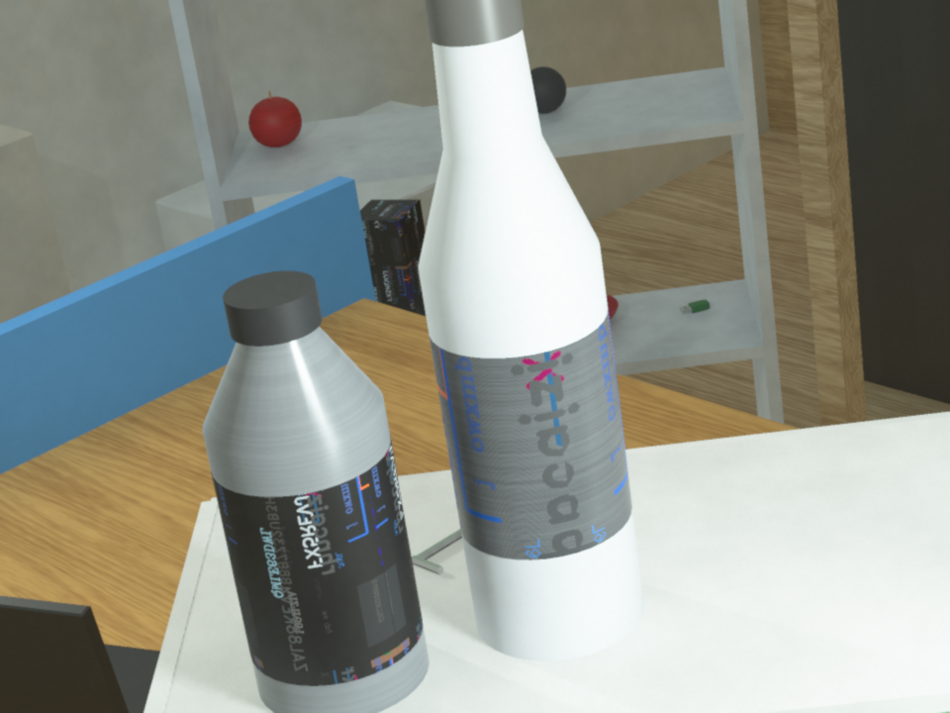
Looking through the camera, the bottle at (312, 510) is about 0.68 meters away.
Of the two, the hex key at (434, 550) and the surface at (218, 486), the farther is the hex key at (434, 550).
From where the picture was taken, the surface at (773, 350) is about 2.50 meters away.
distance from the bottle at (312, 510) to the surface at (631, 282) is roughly 3.53 meters
